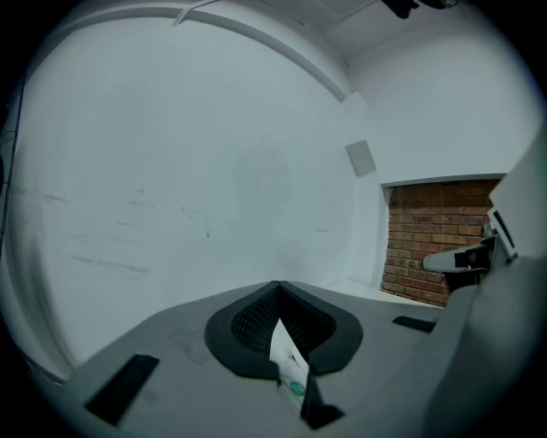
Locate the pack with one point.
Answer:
(289,364)

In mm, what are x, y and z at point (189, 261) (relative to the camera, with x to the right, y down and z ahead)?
(-228, 111, 298)

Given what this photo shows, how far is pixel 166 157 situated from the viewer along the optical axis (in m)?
0.26

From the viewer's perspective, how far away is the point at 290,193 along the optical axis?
47.6cm

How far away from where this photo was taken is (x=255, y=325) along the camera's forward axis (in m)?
0.06

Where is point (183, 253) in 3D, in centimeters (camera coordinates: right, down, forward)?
(-24.0, 8.9, 29.1)

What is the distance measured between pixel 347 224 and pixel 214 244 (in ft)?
2.27

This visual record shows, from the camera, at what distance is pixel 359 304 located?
5.6cm

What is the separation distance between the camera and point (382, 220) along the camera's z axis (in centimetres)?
67.6

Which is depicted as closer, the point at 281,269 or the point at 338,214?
the point at 281,269

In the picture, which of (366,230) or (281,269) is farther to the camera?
(366,230)

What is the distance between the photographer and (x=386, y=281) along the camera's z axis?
2.172 feet

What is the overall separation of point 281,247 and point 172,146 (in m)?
0.46

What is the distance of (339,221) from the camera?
0.65m

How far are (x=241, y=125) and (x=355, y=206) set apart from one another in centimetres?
77.2

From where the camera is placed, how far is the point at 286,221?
0.47m

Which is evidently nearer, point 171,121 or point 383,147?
point 171,121

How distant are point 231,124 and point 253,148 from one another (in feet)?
0.36
